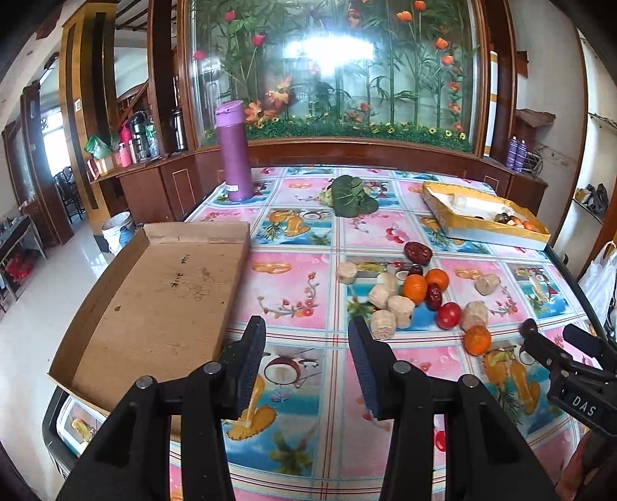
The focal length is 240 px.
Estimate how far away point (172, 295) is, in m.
0.267
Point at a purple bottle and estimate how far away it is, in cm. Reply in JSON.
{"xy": [230, 113], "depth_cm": 38.6}
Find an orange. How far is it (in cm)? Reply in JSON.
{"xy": [414, 286], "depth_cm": 24.2}
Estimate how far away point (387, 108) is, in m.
1.109
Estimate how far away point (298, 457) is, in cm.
13.7
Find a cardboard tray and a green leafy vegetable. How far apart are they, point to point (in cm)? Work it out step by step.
Cardboard tray: pixel (455, 225), depth ≈ 34.2 cm
Green leafy vegetable: pixel (352, 200), depth ≈ 42.5 cm
Difference in the image plane ≈ 17.4 cm
Depth difference = 42.5 − 34.2 = 8.3 cm
Total distance = √(difference in the image plane² + depth difference²) = √(17.4² + 8.3²) = 19.3 cm
